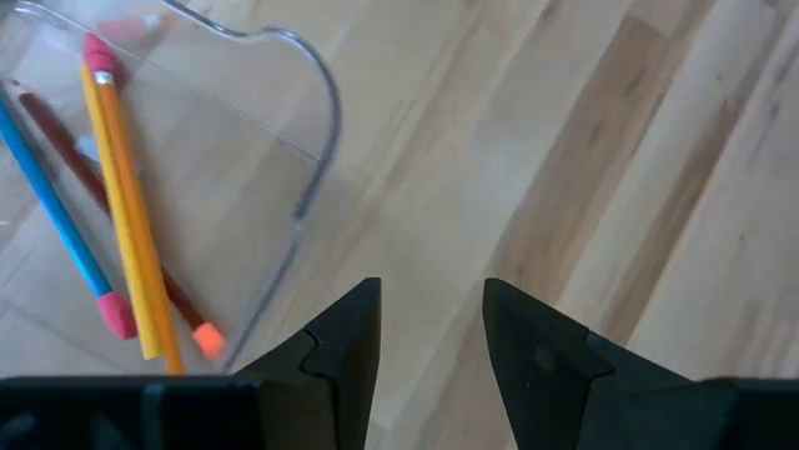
If one sentence says the blue pencil at pixel (56, 206) is not left of centre and another says the blue pencil at pixel (56, 206) is not right of centre, which sentence is wrong, the second or the first? Answer: The first.
Is the blue pencil at pixel (56, 206) closer to the right or left edge of the photo? Answer: Left.
